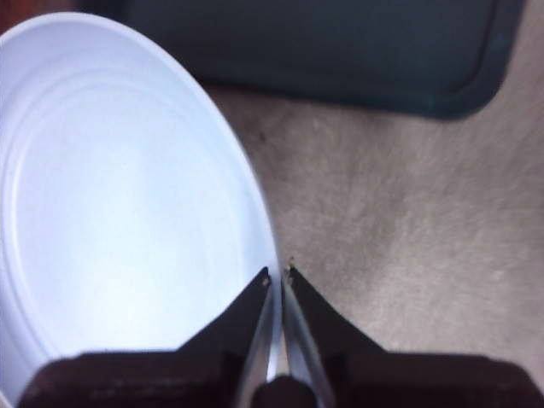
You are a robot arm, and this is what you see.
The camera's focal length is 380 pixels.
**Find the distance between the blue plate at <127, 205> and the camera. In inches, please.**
6.9 in

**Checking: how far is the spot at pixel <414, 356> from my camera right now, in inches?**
2.3 in

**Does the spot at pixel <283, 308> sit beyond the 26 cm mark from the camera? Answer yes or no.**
no

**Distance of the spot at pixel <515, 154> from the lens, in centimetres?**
19.3 cm

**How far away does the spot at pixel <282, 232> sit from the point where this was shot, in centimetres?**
22.8 cm

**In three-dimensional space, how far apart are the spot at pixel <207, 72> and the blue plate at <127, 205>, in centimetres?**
10.6 cm

